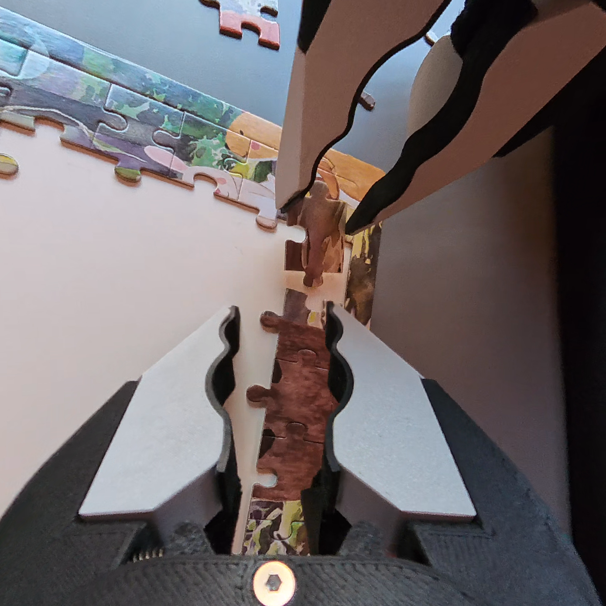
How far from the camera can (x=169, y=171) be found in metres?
0.158

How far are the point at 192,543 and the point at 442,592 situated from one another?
38mm

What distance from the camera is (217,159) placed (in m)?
0.168

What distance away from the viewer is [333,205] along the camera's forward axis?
179 millimetres

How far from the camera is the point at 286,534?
0.140 meters

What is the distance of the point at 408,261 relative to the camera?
20.0cm

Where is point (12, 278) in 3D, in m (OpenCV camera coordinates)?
(-0.107, -0.009, 0.125)

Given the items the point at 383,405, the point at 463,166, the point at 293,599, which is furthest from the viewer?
the point at 463,166

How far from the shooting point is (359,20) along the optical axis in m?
0.101

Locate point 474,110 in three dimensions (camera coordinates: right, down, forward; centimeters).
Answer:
(5.2, -5.8, 11.8)

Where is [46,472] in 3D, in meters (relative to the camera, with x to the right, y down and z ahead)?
(-0.052, 0.034, 0.064)

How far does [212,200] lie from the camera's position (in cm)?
16.4

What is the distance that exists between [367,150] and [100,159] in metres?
0.135

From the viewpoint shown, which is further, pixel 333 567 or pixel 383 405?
pixel 383 405

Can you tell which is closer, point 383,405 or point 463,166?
point 383,405

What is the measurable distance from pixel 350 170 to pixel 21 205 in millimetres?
151

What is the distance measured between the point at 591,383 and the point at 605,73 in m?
0.175

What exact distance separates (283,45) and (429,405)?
20.0cm

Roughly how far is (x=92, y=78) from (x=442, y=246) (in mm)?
189

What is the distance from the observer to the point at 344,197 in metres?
0.191

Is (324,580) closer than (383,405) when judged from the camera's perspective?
Yes

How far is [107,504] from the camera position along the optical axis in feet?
0.193

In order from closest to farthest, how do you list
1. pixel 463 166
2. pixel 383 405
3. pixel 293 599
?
1. pixel 293 599
2. pixel 383 405
3. pixel 463 166
